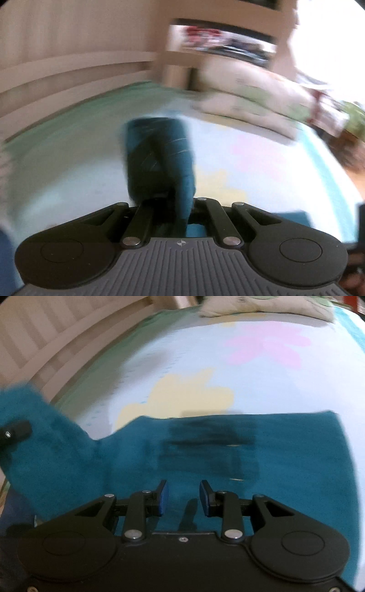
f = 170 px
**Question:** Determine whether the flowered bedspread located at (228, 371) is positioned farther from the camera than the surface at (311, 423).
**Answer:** yep

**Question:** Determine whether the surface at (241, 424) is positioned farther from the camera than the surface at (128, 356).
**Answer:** nope

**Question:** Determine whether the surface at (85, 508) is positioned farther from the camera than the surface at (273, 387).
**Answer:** nope

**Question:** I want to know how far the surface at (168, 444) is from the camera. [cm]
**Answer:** 23.6 centimetres

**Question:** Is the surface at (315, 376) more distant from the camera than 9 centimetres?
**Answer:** yep

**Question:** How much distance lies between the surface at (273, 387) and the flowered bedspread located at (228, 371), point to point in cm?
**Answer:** 9.6 centimetres

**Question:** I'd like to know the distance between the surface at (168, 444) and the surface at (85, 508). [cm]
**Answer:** 17.1 centimetres

